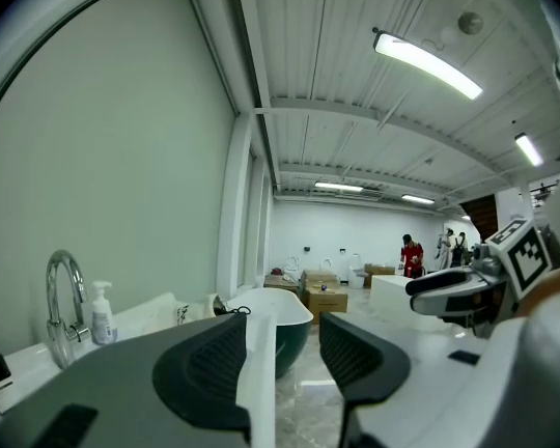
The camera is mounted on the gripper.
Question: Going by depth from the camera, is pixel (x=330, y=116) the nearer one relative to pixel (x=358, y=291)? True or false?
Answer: True

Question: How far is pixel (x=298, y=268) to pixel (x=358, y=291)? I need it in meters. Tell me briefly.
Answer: Approximately 1.88 m.

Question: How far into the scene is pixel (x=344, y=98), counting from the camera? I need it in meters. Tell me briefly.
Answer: Estimated at 1.66 m.

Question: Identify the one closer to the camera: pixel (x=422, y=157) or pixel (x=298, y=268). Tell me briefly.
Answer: It looks like pixel (x=422, y=157) is nearer.

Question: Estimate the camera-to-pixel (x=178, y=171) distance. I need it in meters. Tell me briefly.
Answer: It's roughly 0.85 m from the lens.

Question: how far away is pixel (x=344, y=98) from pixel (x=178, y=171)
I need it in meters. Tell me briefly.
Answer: Straight line: 2.11 m.

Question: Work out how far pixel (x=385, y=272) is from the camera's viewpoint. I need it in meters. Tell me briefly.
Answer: About 3.88 m.

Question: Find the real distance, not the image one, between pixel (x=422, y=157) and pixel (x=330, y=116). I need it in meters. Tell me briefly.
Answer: Looks like 2.25 m.

